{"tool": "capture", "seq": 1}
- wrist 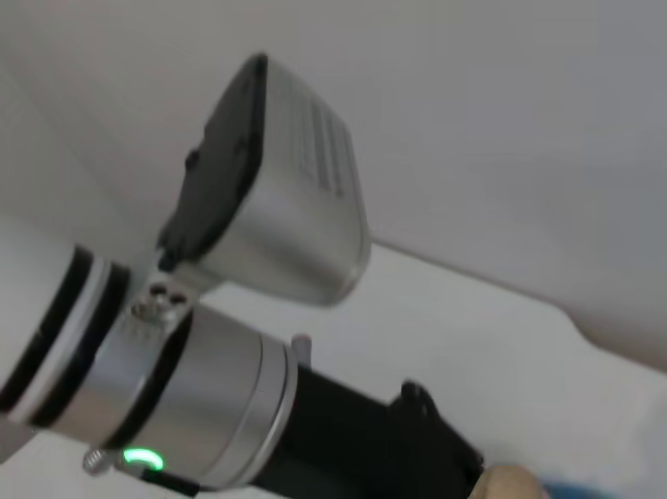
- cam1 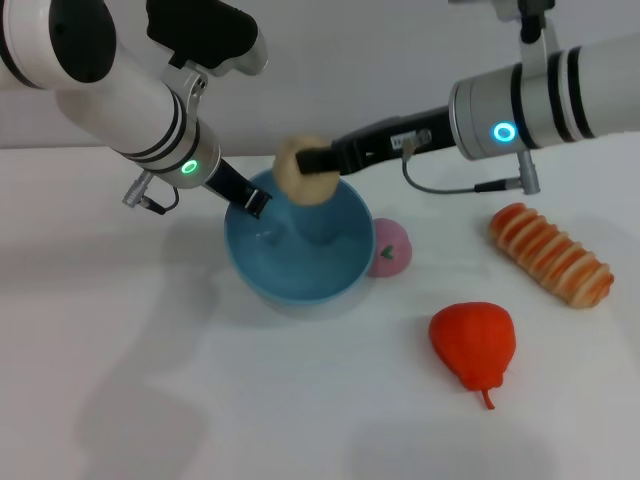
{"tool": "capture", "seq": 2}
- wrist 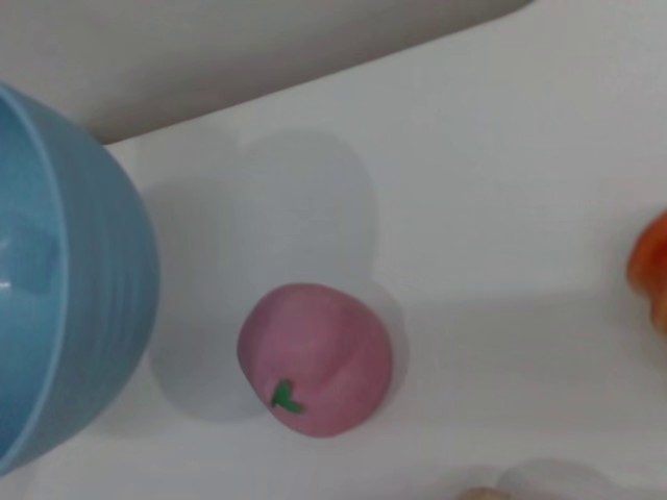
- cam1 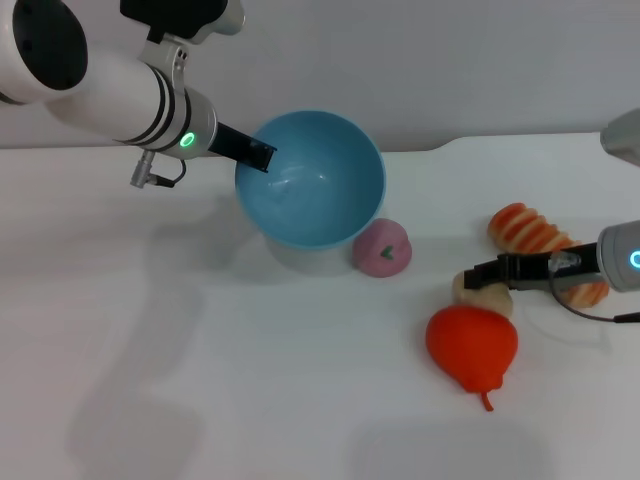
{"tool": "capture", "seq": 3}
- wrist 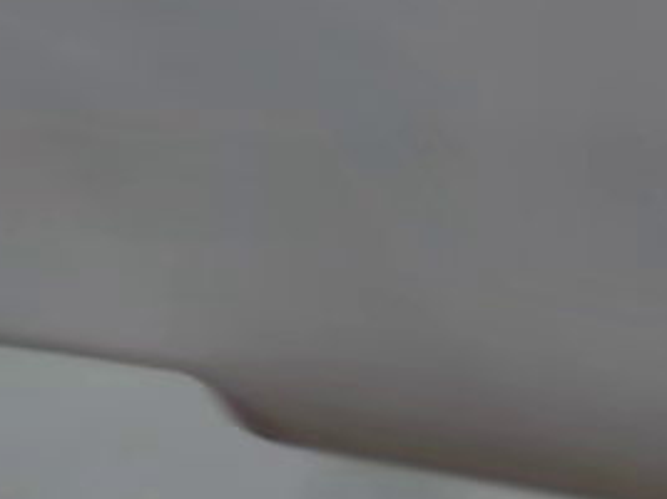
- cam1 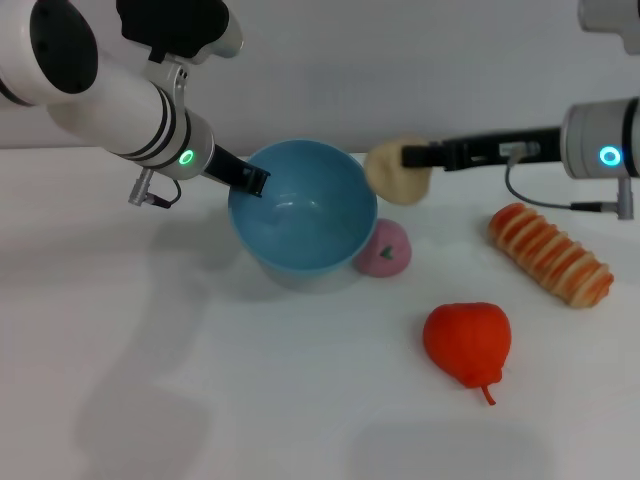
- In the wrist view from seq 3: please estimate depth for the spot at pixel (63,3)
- About 17 in
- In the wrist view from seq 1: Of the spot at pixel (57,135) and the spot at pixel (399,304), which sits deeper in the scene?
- The spot at pixel (57,135)
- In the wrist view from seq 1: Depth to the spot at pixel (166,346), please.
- About 8 in
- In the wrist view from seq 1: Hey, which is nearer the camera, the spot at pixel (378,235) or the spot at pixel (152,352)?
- The spot at pixel (152,352)
